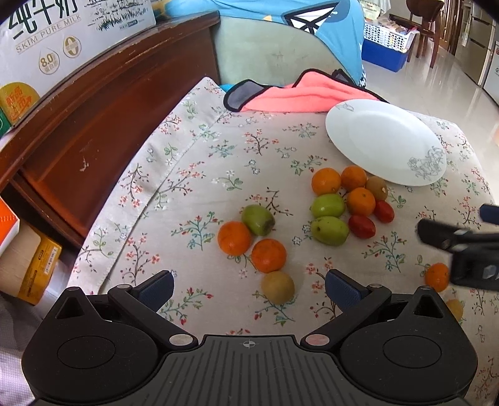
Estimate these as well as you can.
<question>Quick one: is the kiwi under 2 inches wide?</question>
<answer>Yes.</answer>
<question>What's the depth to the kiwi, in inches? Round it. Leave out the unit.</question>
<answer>7</answer>
